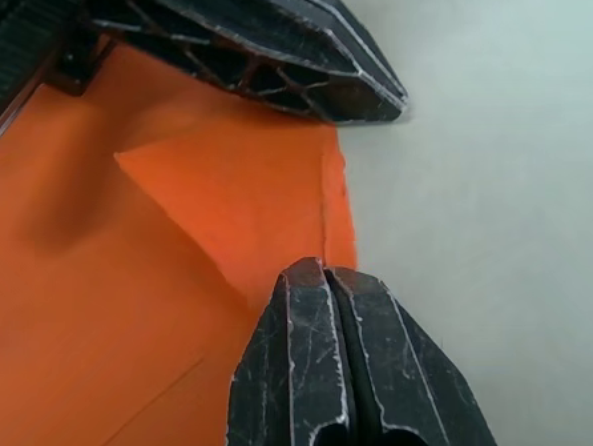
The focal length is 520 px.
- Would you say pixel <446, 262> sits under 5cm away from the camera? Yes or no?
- No.
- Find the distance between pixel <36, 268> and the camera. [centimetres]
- 11.1cm.
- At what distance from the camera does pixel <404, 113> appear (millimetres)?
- 127mm.
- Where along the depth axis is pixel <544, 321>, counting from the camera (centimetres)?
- 9.9cm.
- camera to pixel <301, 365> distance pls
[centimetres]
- 6.4cm.
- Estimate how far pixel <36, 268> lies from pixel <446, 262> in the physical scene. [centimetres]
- 8.7cm.
